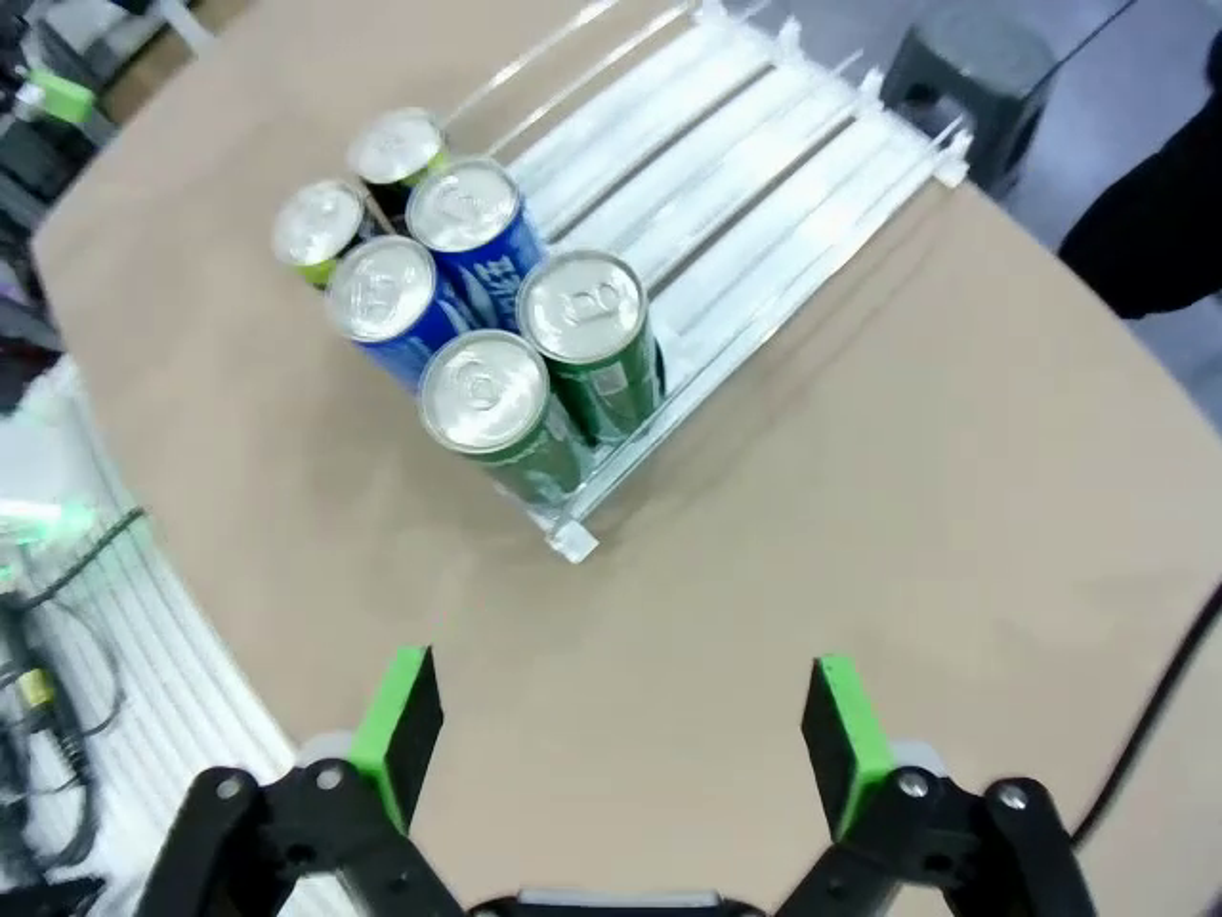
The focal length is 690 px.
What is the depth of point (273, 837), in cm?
8.6
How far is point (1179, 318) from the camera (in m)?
1.233
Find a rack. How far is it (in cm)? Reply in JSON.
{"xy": [732, 167], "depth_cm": 42.3}
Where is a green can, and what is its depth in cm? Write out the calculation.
Location: (583, 304)
Opposite edges: (550, 370), (646, 314)
Apparent span = sqrt((646 - 550)**2 + (370 - 314)**2) = 111 px
Physical span ~ 4.4 cm
Distance = focal length * physical span / apparent span = 690 * 4.4 / 111 = 27.4 cm
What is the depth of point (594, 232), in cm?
42.5
